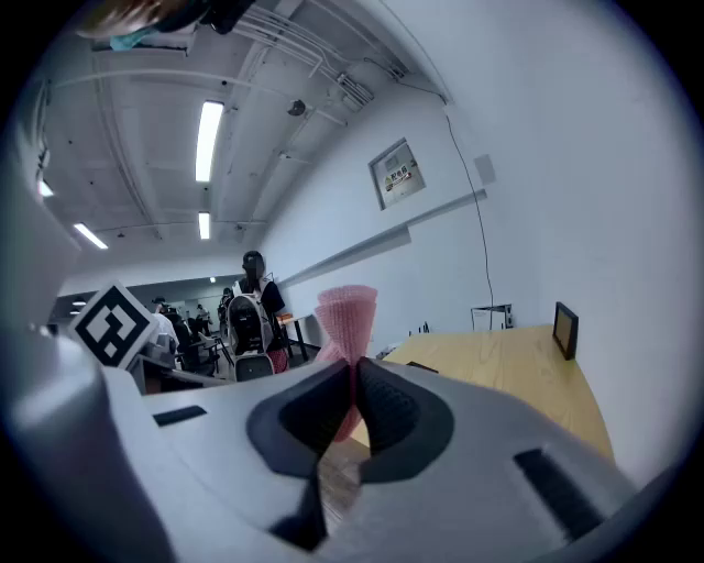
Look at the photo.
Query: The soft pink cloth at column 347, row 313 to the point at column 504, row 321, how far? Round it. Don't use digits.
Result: four feet
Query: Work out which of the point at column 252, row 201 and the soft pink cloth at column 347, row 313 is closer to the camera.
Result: the soft pink cloth at column 347, row 313
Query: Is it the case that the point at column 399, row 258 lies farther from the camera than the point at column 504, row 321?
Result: yes
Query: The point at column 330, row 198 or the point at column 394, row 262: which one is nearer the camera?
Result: the point at column 394, row 262
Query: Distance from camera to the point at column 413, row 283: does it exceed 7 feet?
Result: no
